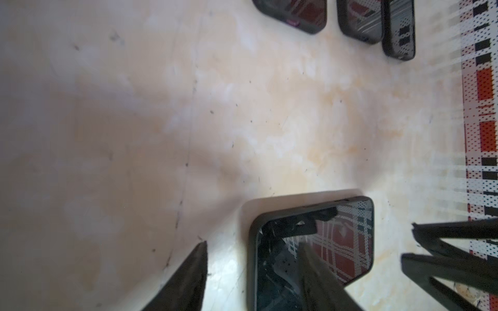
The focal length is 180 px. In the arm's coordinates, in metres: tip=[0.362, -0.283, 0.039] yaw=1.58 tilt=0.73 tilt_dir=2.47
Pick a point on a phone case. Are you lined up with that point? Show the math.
Phone case: at (252, 258)
Where the gripper would land if it went straight down: (231, 238)
Offset right in the picture: about 0.013 m
Offset up in the picture: about -0.014 m
Picture right, in the arm's axes = (cos(yaw), sin(yaw)) = (cos(1.58), sin(1.58)) = (-0.009, 1.000)
Picture up, in the arm's axes = (-sin(yaw), cos(yaw)) = (-1.000, -0.009)
Move = offset right * picture right + offset up * picture up = 0.013 * (-0.009, 1.000) + (-0.014) * (-1.000, -0.009) = (0.014, 0.013) m
New position = tip + move = (0.362, -0.283) + (0.014, 0.013) = (0.376, -0.270) m
Length of the move = sqrt(0.014^2 + 0.013^2) = 0.019 m
Lined up (within 0.02 m)? 0.019 < 0.02, so yes
